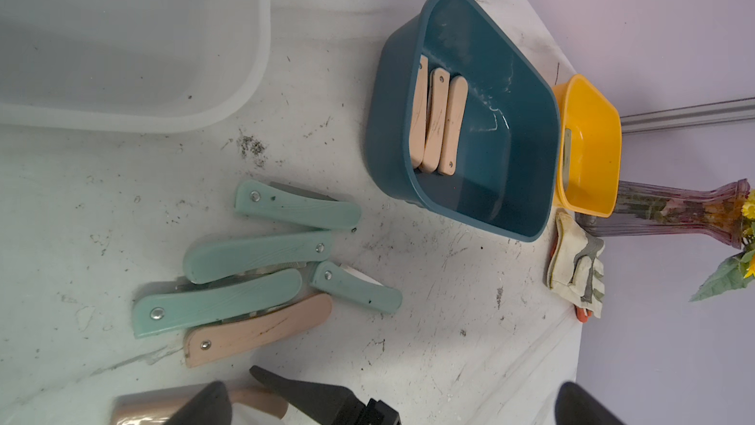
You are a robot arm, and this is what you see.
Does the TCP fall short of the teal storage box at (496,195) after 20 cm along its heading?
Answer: yes
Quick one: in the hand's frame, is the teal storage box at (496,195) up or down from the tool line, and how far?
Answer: 7.5 cm down
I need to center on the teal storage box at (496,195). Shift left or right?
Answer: Right!
